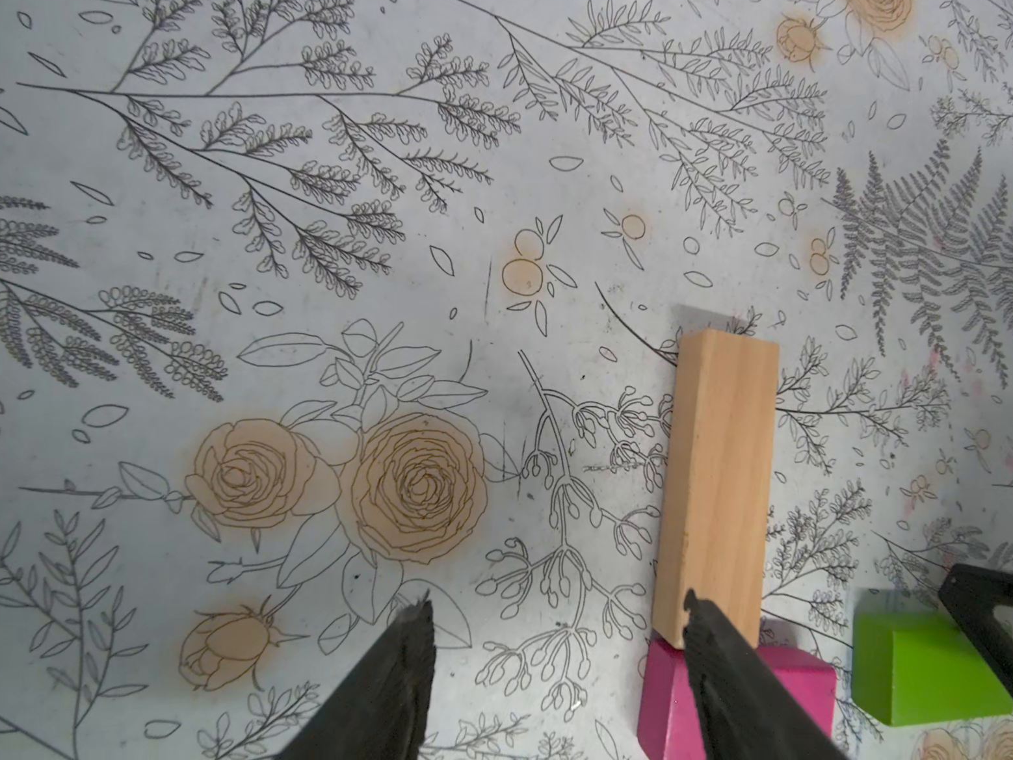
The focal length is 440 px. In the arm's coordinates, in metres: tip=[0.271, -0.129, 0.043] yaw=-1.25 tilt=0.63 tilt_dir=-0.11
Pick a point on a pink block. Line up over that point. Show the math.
Pink block: pixel (801, 666)
Spot straight below the gripper: (515, 569)
Gap right in the picture ≈ 0.086 m
Gap up in the picture ≈ -0.032 m
Picture right, in the arm's axes = (cos(yaw), sin(yaw)) = (cos(-1.25), sin(-1.25)) = (0.315, -0.949)
Picture up, in the arm's axes = (-sin(yaw), cos(yaw)) = (0.949, 0.315)
Move = gap right × picture right + gap up × picture up = 0.086 × (0.315, -0.949) + (-0.032) × (0.949, 0.315) = (-0.003, -0.092) m
Target = tip + move = (0.271, -0.129) + (-0.003, -0.092) = (0.268, -0.221) m
Length of the move = √((-0.003)² + (-0.092)²) = 0.092 m
Lined up before moving (within 0.02 m)? 0.092 ≥ 0.02, so no
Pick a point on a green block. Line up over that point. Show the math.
Green block: pixel (922, 677)
Spot straight below the gripper: (515, 569)
Gap right in the picture ≈ 0.138 m
Gap up in the picture ≈ -0.043 m
Picture right, in the arm's axes = (cos(yaw), sin(yaw)) = (cos(-1.25), sin(-1.25)) = (0.315, -0.949)
Picture up, in the arm's axes = (-sin(yaw), cos(yaw)) = (0.949, 0.315)
Move = gap right × picture right + gap up × picture up = 0.138 × (0.315, -0.949) + (-0.043) × (0.949, 0.315) = (0.003, -0.145) m
Target = tip + move = (0.271, -0.129) + (0.003, -0.145) = (0.274, -0.274) m
Length of the move = √(0.003² + (-0.145)²) = 0.145 m
Lined up before moving (within 0.02 m)? 0.145 ≥ 0.02, so no
